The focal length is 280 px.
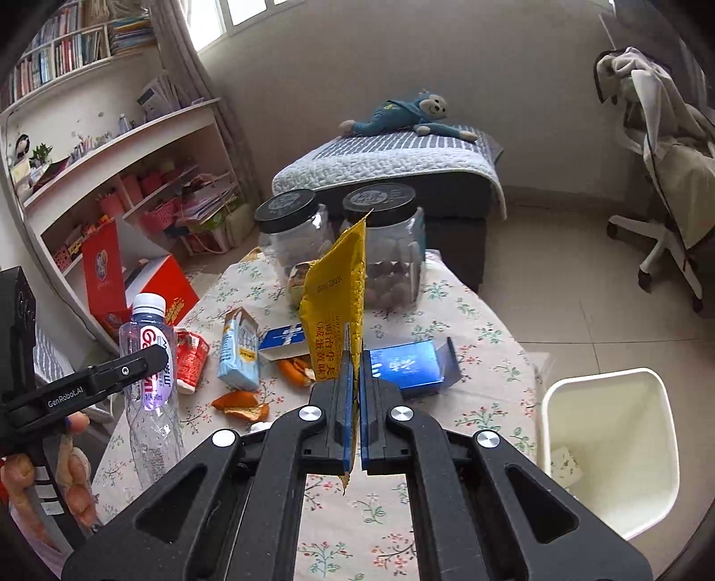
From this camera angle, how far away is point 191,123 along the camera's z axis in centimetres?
88.9

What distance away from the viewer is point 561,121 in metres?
0.73

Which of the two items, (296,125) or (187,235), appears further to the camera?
(187,235)

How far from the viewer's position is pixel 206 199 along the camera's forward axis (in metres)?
1.08

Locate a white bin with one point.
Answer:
(612, 447)

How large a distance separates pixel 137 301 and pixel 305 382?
0.21 meters

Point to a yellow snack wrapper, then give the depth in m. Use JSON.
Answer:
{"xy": [338, 304], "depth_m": 0.139}

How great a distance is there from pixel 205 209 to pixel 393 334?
3.659 ft

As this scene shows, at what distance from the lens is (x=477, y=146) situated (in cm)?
58.0

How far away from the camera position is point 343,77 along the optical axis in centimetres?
89.0

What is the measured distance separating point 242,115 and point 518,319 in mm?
1462

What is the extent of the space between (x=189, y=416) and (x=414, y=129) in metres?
0.88

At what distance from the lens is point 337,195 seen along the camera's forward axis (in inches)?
24.82

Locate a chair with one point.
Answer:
(662,179)

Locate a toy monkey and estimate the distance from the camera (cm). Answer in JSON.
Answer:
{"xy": [411, 114], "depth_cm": 72.8}

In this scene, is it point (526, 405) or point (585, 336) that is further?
point (585, 336)

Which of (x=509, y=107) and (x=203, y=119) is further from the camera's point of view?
(x=203, y=119)

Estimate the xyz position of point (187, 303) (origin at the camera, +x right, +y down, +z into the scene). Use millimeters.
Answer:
(-576, 37, 811)

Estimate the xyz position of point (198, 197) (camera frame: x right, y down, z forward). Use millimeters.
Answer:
(-725, -432, 1053)

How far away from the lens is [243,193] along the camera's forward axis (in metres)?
1.29

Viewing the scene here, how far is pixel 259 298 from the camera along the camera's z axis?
1.577ft
